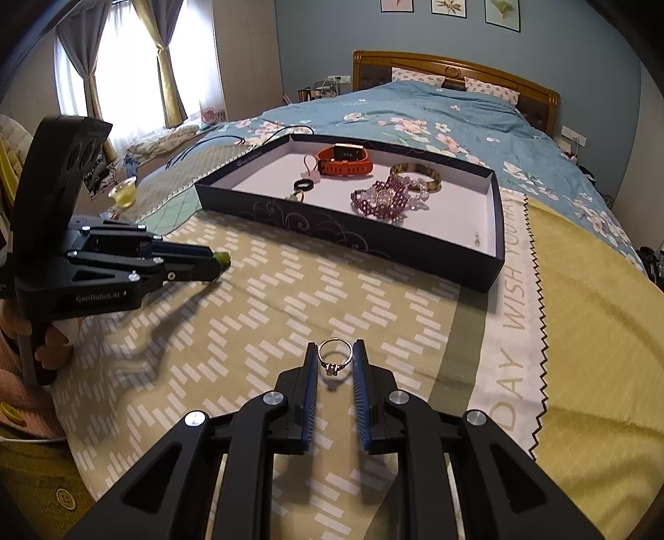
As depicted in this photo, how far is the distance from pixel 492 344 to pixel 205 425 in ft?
0.507

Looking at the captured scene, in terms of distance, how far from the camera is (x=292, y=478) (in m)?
0.093

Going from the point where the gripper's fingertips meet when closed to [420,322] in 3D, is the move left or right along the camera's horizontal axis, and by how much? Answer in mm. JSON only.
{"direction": "right", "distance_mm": 52}

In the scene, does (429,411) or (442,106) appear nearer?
(429,411)

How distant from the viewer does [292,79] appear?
83.10 inches

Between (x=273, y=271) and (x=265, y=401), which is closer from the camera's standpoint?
(x=265, y=401)

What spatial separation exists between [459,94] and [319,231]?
1.957 m

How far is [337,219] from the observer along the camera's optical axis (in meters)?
0.181

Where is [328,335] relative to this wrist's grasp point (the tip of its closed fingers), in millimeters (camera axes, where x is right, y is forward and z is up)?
(-4, 18, 9)

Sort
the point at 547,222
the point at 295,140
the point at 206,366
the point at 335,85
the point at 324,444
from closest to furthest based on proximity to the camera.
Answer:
the point at 324,444 → the point at 206,366 → the point at 547,222 → the point at 295,140 → the point at 335,85

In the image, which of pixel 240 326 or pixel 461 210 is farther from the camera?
pixel 461 210

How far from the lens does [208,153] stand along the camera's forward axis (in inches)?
16.31

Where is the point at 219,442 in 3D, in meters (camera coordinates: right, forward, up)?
(-0.035, 0.063, -0.048)

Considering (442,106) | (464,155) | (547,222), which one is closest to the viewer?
(547,222)

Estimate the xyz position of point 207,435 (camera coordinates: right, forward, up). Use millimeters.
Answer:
(-38, 61, -45)

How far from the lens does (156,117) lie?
1570 millimetres

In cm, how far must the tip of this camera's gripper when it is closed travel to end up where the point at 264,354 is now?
4.2

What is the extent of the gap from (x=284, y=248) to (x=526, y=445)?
0.710 ft

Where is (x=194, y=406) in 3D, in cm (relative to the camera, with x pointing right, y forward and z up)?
(-7.7, 11.6, -6.6)

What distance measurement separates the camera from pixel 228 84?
1698mm

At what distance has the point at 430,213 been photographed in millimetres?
225

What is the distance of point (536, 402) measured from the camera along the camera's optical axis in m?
0.101

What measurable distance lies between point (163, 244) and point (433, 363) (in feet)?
0.649

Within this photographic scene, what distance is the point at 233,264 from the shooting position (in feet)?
0.626

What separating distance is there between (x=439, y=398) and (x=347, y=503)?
7.0 cm

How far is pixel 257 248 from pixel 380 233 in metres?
0.101

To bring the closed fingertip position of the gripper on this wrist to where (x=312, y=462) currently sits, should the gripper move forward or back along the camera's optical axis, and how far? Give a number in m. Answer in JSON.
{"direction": "back", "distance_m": 0.030}
